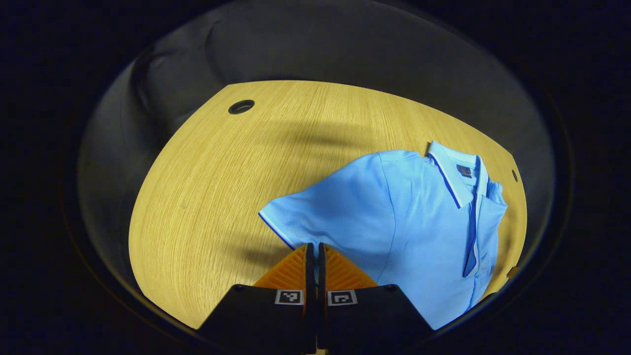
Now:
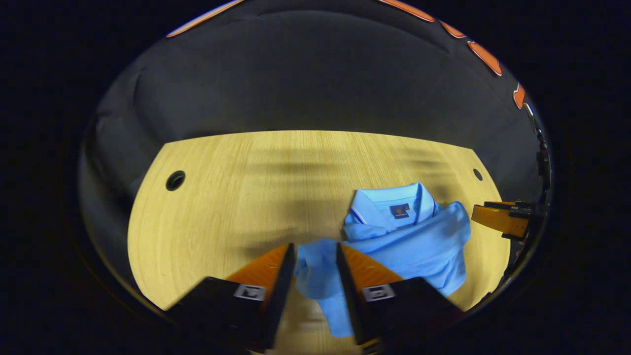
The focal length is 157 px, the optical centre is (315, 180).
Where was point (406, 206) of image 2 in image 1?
[468, 169]
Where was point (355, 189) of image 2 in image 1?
[428, 142]
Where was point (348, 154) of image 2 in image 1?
[418, 116]
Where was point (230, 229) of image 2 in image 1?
[310, 151]
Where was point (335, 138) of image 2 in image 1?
[406, 103]
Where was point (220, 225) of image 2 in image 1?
[297, 147]
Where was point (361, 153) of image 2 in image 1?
[428, 119]
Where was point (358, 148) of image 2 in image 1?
[425, 115]
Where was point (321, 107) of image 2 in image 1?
[398, 72]
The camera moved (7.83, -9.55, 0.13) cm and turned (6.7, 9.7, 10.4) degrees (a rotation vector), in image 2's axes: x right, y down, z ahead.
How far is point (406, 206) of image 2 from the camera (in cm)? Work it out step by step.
Match in image 1: (468, 169)
Lens distortion: too large to triangulate
Depth ≈ 22.6 cm
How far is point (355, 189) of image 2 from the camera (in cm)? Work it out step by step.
Match in image 1: (428, 142)
Lens distortion: too large to triangulate
Depth ≈ 25.4 cm
